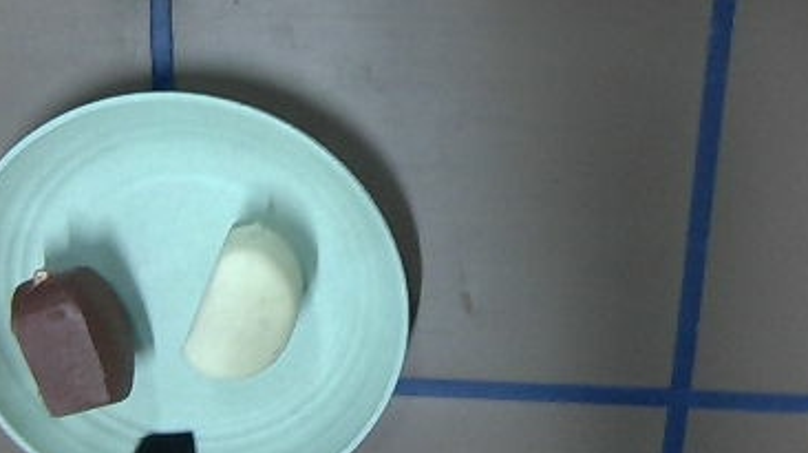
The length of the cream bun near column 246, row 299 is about 2.6 inches.
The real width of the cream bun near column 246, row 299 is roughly 1.6 inches.
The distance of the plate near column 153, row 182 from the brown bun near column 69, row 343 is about 3.0 inches.
